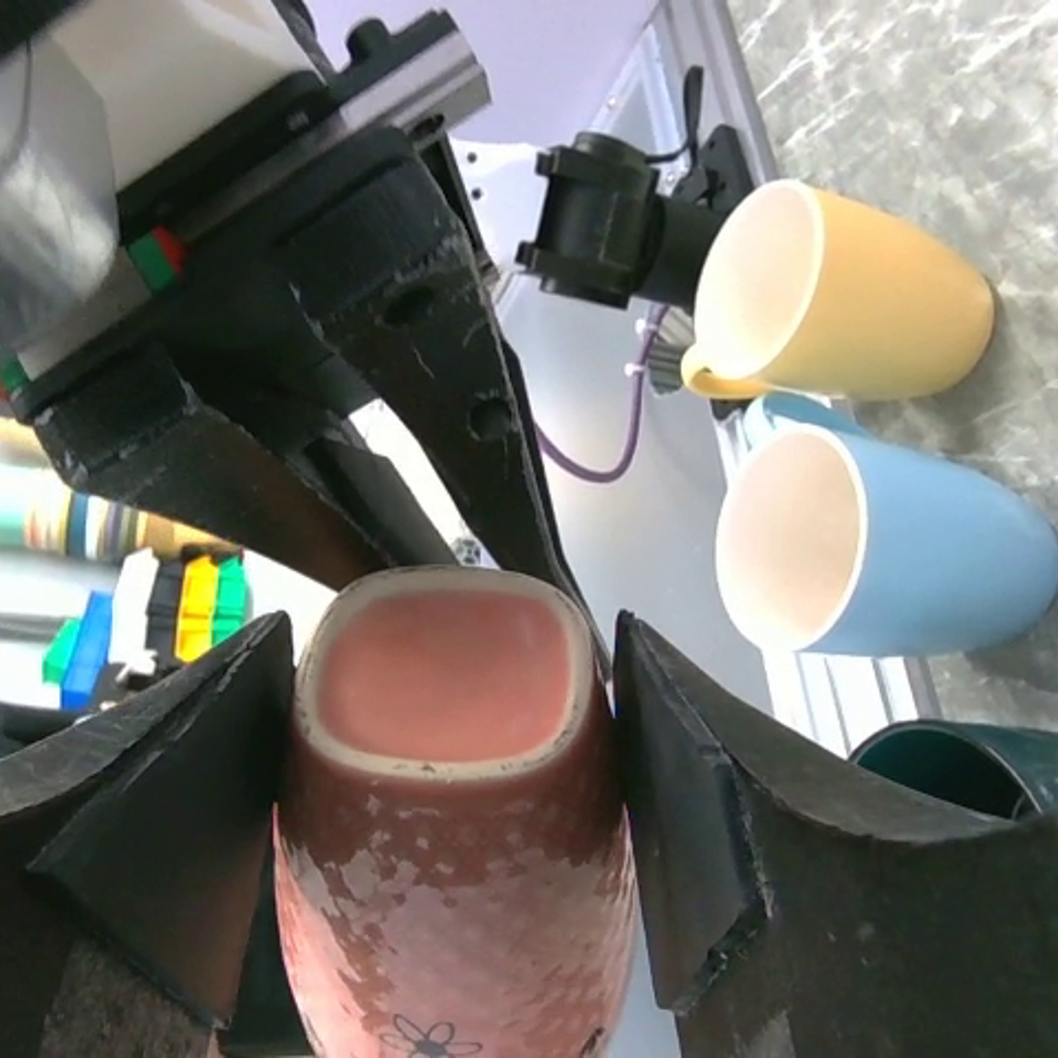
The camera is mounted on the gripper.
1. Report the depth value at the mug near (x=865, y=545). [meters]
~0.275 meters
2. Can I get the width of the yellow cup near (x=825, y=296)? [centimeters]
~7.9 centimeters
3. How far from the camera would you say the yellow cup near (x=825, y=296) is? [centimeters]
~32.1 centimeters
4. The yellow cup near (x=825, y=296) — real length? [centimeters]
~11.9 centimeters
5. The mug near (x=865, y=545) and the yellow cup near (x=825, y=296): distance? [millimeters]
~103 millimeters
